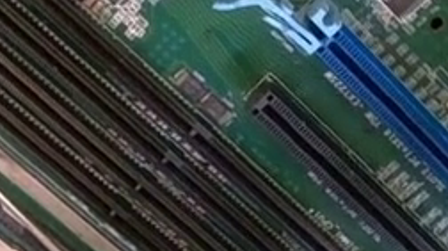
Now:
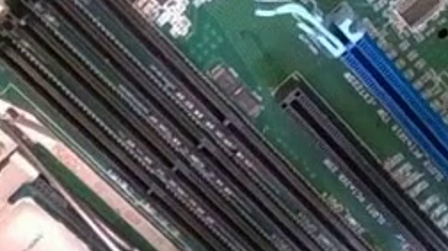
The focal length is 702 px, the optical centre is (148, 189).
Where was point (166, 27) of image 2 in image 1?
[120, 29]
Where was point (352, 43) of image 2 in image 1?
[329, 37]
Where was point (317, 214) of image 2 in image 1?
[303, 233]
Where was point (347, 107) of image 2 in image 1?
[330, 111]
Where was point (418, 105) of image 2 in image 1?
[410, 106]
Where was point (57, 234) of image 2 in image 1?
out of view
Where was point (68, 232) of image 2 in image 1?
out of view
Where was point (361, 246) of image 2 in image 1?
out of view
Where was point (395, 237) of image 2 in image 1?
out of view
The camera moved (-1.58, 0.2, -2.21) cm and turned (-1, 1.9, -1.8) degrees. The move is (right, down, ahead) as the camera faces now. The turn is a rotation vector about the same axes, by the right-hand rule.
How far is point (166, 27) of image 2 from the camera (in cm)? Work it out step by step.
Same point in image 1: (120, 29)
Lens distortion: small
Without the rotation = (120, 29) rotated by (1, -1.9, 1.8) degrees = (102, 15)
Shift in x = 102 − 166 = -64 px
Pixels from centre = 102 − 148 = -46 px
Depth = (focal length × move right − pixels from centre × move ahead) / shift = (702 × (-1.58) − (-46) × (-2.21)) / (-64) = (-1109.16 − 101.66) / (-64) = -1210.82 / (-64) = 18.9 cm
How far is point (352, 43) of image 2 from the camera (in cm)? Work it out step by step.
Same point in image 1: (329, 37)
Lens distortion: small
Without the rotation = (329, 37) rotated by (1, -1.9, 1.8) degrees = (310, 31)
Shift in x = 310 − 352 = -42 px
Pixels from centre = 310 − 148 = 162 px
Depth = (focal length × move right − pixels from centre × move ahead) / shift = (702 × (-1.58) − 162 × (-2.21)) / (-42) = (-1109.16 − (-358.02)) / (-42) = -751.14 / (-42) = 17.9 cm
